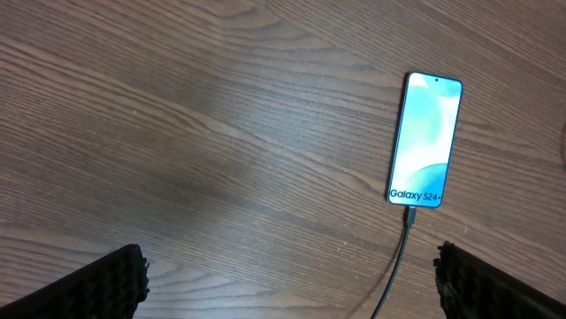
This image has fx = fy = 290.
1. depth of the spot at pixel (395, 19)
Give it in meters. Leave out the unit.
0.33
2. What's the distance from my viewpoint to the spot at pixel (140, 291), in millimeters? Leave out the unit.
92
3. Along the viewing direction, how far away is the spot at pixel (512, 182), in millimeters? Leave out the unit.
385
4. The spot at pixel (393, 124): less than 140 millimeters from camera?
no
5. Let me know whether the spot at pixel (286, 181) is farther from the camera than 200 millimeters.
yes
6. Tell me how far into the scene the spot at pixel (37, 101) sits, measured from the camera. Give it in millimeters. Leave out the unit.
266
